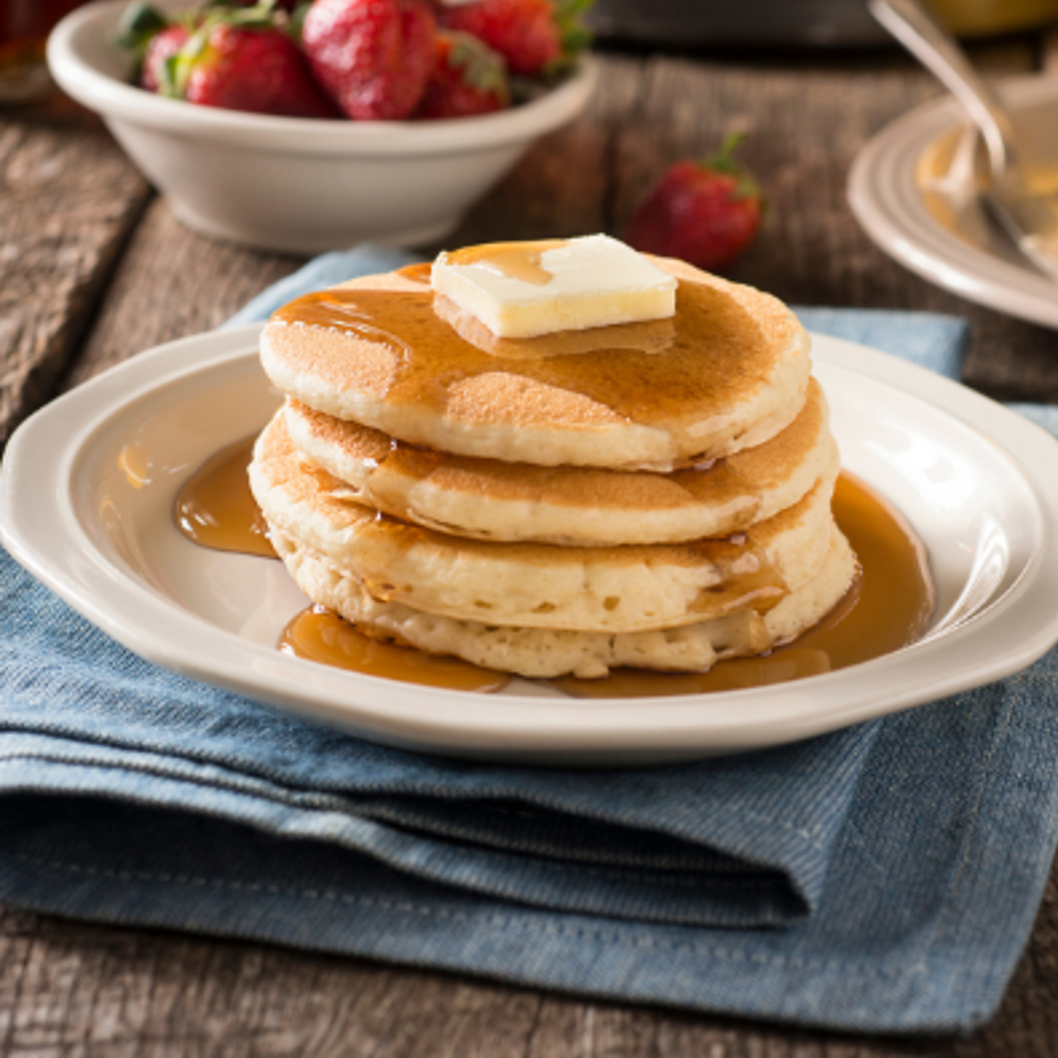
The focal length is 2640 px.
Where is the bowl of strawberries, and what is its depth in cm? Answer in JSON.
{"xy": [322, 81], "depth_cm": 66.7}
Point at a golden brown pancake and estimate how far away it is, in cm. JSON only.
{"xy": [534, 563], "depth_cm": 47.9}
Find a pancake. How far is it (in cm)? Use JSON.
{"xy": [571, 641], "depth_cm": 48.6}
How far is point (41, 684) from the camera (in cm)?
48.4
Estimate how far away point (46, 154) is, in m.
0.748
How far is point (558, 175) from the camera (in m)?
0.756
